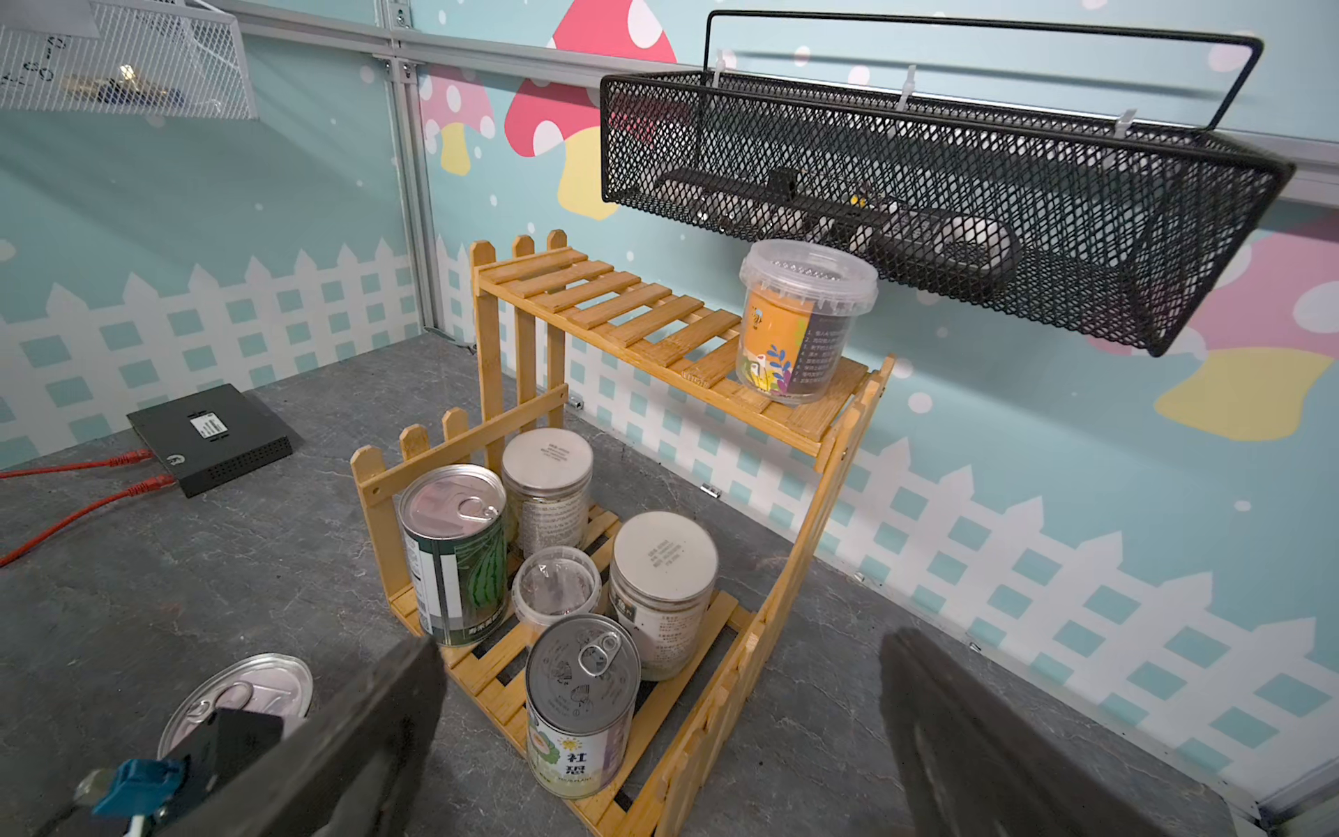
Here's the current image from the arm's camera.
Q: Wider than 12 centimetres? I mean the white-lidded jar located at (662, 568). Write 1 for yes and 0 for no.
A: 0
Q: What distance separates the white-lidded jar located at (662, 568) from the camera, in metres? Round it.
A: 0.36 metres
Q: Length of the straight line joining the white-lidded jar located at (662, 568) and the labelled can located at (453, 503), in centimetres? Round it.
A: 17 centimetres
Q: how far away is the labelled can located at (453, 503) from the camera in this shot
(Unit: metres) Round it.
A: 0.36 metres
